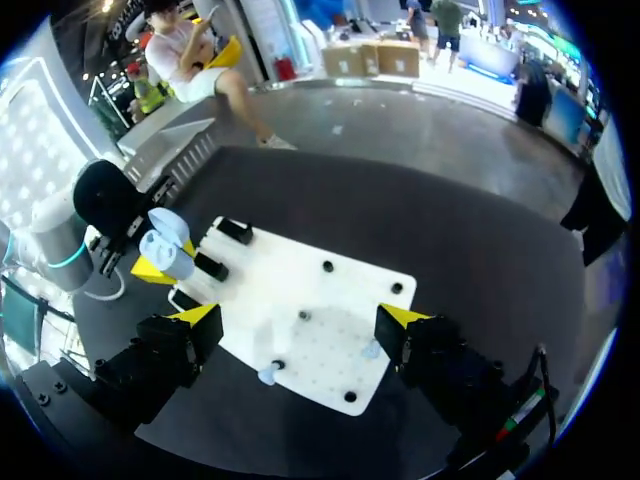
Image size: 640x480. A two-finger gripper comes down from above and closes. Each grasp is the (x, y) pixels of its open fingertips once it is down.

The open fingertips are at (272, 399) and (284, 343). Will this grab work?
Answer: Yes

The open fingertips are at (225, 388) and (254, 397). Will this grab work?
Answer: No

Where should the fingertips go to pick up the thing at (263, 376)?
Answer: [[258, 368], [293, 372]]

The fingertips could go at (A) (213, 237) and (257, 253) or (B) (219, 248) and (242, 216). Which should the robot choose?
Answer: B

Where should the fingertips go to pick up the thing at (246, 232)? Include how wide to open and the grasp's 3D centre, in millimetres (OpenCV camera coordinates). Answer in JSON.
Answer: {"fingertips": [[234, 247], [243, 222]], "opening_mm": 39, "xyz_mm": [-94, 2, 282]}

